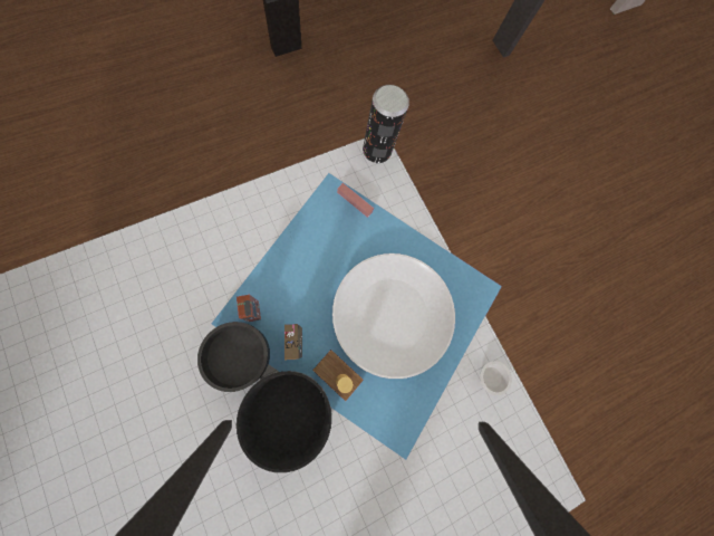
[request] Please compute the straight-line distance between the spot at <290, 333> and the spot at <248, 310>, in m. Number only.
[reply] 0.07
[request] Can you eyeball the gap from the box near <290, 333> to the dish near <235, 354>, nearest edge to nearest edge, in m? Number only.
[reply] 0.03
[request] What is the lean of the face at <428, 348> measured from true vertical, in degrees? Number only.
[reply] 62
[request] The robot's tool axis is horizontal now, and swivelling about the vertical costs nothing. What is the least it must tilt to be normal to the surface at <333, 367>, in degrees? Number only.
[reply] 90
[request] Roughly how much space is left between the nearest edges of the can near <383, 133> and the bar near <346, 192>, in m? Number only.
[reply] 0.07
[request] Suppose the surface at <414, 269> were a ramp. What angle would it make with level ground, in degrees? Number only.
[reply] 30
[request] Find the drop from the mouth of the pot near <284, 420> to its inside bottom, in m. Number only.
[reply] 0.05
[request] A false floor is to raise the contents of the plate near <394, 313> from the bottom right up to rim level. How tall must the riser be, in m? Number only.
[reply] 0.02
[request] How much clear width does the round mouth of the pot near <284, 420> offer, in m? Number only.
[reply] 0.12
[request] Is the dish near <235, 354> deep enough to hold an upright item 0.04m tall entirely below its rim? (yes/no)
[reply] no
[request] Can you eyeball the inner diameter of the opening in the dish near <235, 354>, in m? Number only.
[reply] 0.09
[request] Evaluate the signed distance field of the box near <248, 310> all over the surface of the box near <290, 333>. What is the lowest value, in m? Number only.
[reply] 0.05
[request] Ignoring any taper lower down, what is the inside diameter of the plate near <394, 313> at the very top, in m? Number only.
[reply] 0.19
